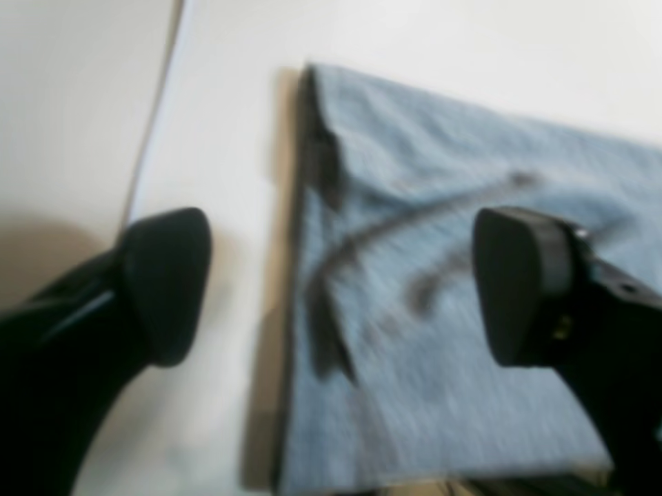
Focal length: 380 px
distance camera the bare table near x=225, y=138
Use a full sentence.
The bare table near x=225, y=138 appears at a camera distance of 6.7 inches.
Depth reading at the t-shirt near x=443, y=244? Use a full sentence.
The t-shirt near x=443, y=244 appears at a camera distance of 7.6 inches.
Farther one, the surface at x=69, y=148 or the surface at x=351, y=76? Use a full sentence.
Of the surface at x=69, y=148 and the surface at x=351, y=76, the one with the larger depth is the surface at x=351, y=76.
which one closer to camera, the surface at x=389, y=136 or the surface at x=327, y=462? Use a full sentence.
Between the surface at x=389, y=136 and the surface at x=327, y=462, the lens is nearest to the surface at x=327, y=462.
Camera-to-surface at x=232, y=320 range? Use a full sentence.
The z-distance from the camera to the surface at x=232, y=320 is 6.3 inches.
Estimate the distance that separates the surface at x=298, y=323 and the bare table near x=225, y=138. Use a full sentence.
Measured point to point, the surface at x=298, y=323 and the bare table near x=225, y=138 are 3.5 inches apart.
